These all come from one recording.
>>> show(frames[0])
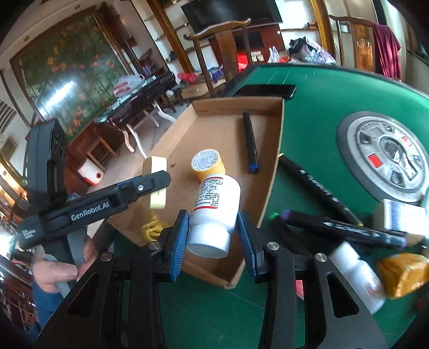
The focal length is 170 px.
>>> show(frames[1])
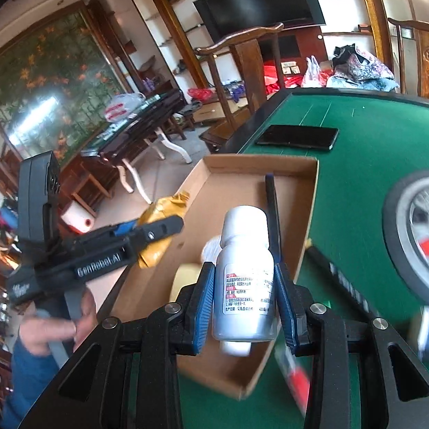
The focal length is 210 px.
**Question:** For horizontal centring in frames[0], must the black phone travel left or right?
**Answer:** left

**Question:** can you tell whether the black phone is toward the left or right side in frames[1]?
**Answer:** right

